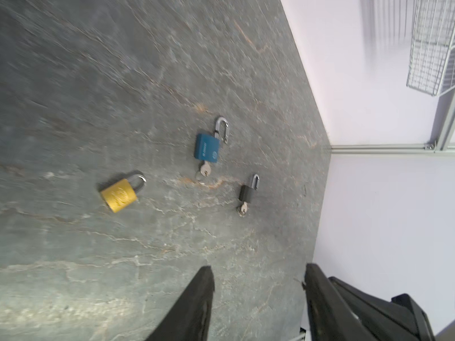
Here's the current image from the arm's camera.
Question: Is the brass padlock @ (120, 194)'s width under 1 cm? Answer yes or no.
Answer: No.

